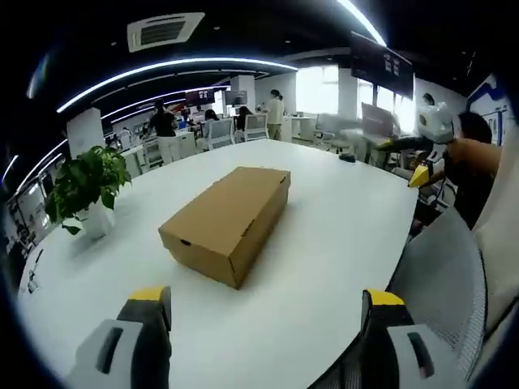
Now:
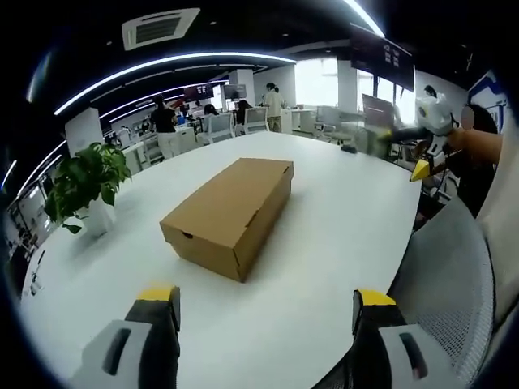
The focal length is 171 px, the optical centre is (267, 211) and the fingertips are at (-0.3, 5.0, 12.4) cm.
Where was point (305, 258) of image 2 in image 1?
[300, 266]
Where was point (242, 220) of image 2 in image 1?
[238, 229]
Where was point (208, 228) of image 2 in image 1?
[206, 235]
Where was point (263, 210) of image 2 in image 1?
[260, 219]
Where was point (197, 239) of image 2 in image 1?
[195, 246]
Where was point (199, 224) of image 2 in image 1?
[196, 231]
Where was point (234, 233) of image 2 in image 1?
[230, 242]
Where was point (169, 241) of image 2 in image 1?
[168, 247]
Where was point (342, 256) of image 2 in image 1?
[337, 264]
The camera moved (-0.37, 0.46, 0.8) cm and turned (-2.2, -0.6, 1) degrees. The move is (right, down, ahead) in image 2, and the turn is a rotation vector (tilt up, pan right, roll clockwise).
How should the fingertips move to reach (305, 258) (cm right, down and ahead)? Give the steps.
Match in image 1: (300, 266)
Lens distortion: small
Without the rotation = (300, 266) rotated by (2.2, 0.6, -1) degrees = (302, 258)
Disparity in x = 302 - 305 = -3 px, too small to triangulate
Depth by eye: about 29.0 cm
Right of the camera: about 6.6 cm
Down from the camera: about 8.4 cm
From the fingertips = (right, down, depth) - fingertips = (6.6, 8.4, 29.0) - (-0.3, 5.0, 12.4) = (6.9, 3.4, 16.6) cm
If I closed now, would that point be between the fingertips? no
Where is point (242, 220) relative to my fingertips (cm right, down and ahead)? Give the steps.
Match in image 1: (238, 229)
Lens distortion: small
Without the rotation = (238, 229) rotated by (2.2, 0.6, -1) degrees = (240, 223)
Disparity in y = 223 - 220 = 3 px, too small to triangulate
Depth by eye: about 24.3 cm
Right of the camera = (x - centre x) * depth / focal length = (242 - 267) * 24.3 / 171 = -3.6 cm
Down from the camera = (y - centre y) * depth / focal length = (220 - 211) * 24.3 / 171 = 1.3 cm
From the fingertips = (right, down, depth) - fingertips = (-3.6, 1.3, 24.3) - (-0.3, 5.0, 12.4) = (-3.3, -3.7, 11.9) cm
If I closed now, would that point be between the fingertips? no
